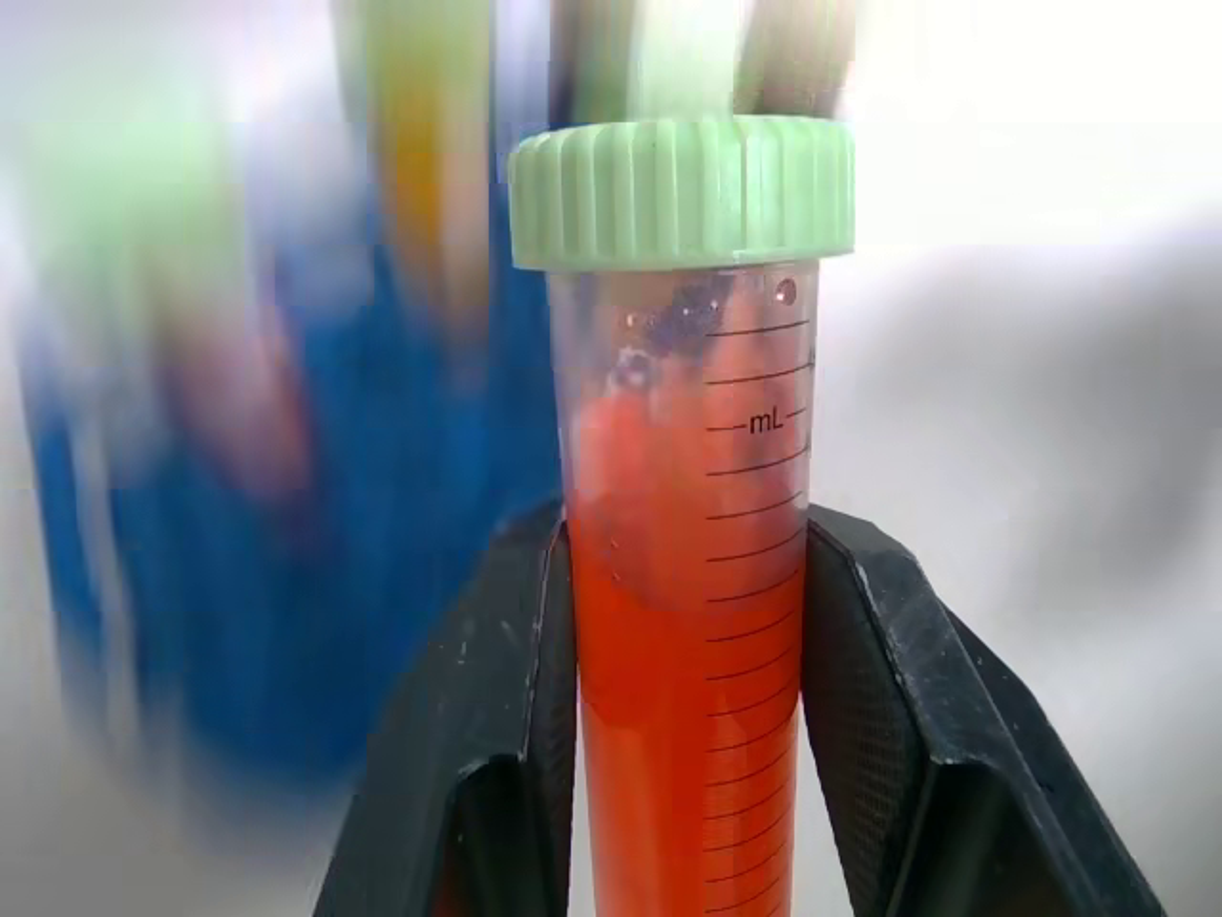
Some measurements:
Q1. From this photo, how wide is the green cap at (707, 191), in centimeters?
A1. 1.2 cm

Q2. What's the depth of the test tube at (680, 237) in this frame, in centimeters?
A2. 6.5 cm

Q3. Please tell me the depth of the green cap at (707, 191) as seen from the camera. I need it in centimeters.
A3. 6.4 cm

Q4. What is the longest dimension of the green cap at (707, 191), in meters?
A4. 0.034 m

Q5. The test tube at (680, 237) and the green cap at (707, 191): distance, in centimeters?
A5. 0.4 cm

